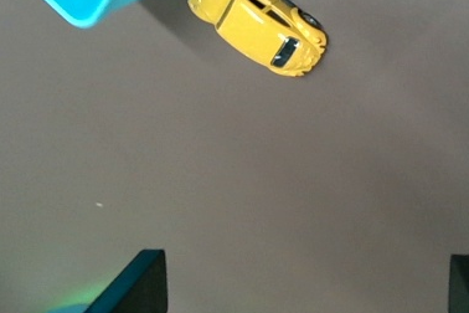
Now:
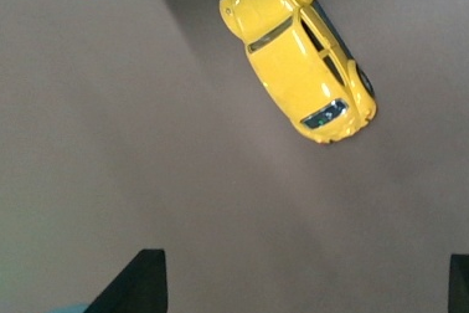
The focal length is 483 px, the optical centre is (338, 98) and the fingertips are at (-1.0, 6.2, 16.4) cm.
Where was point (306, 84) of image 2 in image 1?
[262, 36]
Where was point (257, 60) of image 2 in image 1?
[224, 32]
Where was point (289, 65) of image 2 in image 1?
[245, 26]
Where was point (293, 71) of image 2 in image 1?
[249, 30]
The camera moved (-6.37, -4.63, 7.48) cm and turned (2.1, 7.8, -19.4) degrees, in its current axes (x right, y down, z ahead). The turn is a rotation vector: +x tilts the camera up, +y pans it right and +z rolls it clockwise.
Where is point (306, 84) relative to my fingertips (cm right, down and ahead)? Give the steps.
Match in image 1: (262, 36)
Lens distortion: small
Without the rotation = (262, 36) rotated by (-2.1, -7.8, 19.4) degrees = (217, 19)
Shift in x = 217 - 306 = -89 px
Pixels from centre = 217 - 338 = -121 px
Depth = (focal length * move right - pixels from centre * move ahead) / shift = (483 * (-6.37) - (-121) * 7.48) / (-89) = (-3076.71 - (-905.08)) / (-89) = -2171.63 / (-89) = 24.4 cm
Right of the camera = (x - centre x) * depth / focal length = (306 - 338) * 24.4 / 483 = -1.6 cm
Down from the camera = (y - centre y) * depth / focal length = (84 - 98) * 24.4 / 483 = -0.7 cm
Offset = (right, down, depth) - fingertips = (-1.6, -0.7, 24.4) - (-1.0, 6.2, 16.4) = (-0.6, -6.9, 8.0) cm
Between the fingers? no
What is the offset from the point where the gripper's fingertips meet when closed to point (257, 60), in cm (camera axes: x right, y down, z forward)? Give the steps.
Match in image 1: (224, 32)
Lens distortion: small
Without the rotation = (224, 32) rotated by (-2.1, -7.8, 19.4) degrees = (181, 1)
Shift in x = 181 - 257 = -76 px
Pixels from centre = 181 - 338 = -157 px
Depth = (focal length * move right - pixels from centre * move ahead) / shift = (483 * (-6.37) - (-157) * 7.48) / (-76) = (-3076.71 - (-1174.36)) / (-76) = -1902.35 / (-76) = 25.0 cm
Right of the camera = (x - centre x) * depth / focal length = (257 - 338) * 25.0 / 483 = -4.2 cm
Down from the camera = (y - centre y) * depth / focal length = (60 - 98) * 25.0 / 483 = -2.0 cm
Offset = (right, down, depth) - fingertips = (-4.2, -2.0, 25.0) - (-1.0, 6.2, 16.4) = (-3.2, -8.2, 8.6) cm
Between the fingers? no
